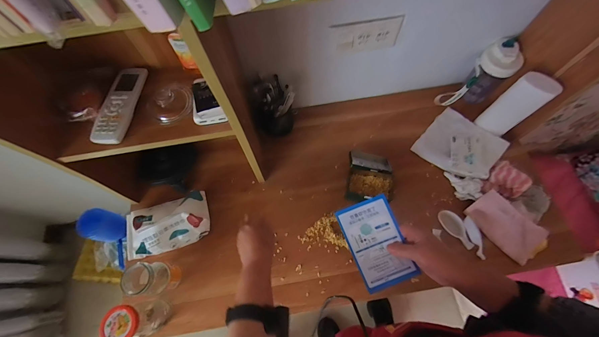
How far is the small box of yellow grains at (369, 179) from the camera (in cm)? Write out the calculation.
Edge pixels: (358, 150), (358, 202)
True span across the line of sight ≈ 12.1 cm
Span in the image = 202 - 150 = 52 px
Focal length ≈ 260 px
Distance from the camera = focal length * true span / span in the image = 260 * 12.1 / 52 = 60.5 cm
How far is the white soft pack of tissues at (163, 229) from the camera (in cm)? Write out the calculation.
Edge pixels: (125, 240), (209, 212)
True span across the line of sight ≈ 19.7 cm
Span in the image = sqrt((209 - 125)^2 + (240 - 212)^2) = 89 px
Distance from the camera = focal length * true span / span in the image = 260 * 19.7 / 89 = 57.6 cm
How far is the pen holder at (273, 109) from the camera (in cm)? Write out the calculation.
Edge pixels: (274, 73), (274, 136)
True span across the line of sight ≈ 15.3 cm
Span in the image = 136 - 73 = 63 px
Distance from the camera = focal length * true span / span in the image = 260 * 15.3 / 63 = 63.1 cm
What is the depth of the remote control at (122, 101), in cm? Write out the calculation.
Edge pixels: (135, 67), (103, 144)
True span across the line of sight ≈ 14.4 cm
Span in the image = sqrt((135 - 103)^2 + (144 - 67)^2) = 83 px
Distance from the camera = focal length * true span / span in the image = 260 * 14.4 / 83 = 45.1 cm
